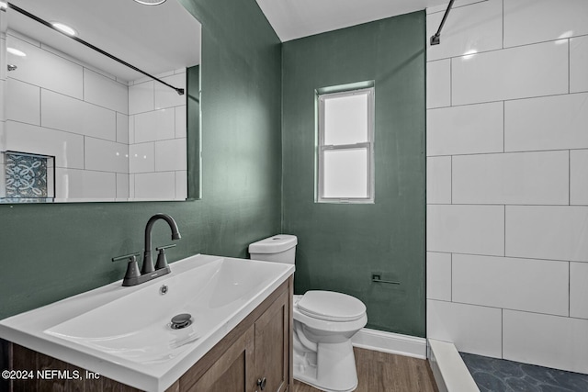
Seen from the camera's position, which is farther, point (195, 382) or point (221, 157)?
point (221, 157)

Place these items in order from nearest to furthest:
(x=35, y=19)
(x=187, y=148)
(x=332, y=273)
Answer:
1. (x=35, y=19)
2. (x=187, y=148)
3. (x=332, y=273)

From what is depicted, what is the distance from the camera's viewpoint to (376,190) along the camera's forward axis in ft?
6.51

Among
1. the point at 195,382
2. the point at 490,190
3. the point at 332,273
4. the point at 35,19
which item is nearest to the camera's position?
the point at 195,382

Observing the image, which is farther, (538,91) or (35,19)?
(538,91)

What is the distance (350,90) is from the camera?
2141 millimetres

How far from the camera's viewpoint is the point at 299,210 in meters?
2.19

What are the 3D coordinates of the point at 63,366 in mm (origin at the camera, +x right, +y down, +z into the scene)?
(-480, 357, 542)

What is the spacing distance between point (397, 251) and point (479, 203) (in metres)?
0.63

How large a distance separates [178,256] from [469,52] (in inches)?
87.9

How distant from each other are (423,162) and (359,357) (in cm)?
147

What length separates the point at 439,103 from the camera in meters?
1.84

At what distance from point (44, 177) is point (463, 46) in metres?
2.37

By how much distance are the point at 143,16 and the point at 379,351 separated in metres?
2.40

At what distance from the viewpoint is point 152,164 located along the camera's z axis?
3.43ft

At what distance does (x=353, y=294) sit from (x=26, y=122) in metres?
2.03

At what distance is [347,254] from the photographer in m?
2.05

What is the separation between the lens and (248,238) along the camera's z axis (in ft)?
5.71

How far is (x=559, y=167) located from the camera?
1.61 m

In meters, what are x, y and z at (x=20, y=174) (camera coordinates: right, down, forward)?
(-0.71, -0.06, 0.68)

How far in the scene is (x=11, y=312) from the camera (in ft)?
2.12

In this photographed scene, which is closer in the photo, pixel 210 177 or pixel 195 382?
pixel 195 382

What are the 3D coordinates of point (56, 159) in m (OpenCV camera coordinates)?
(-0.68, -0.11, 0.75)
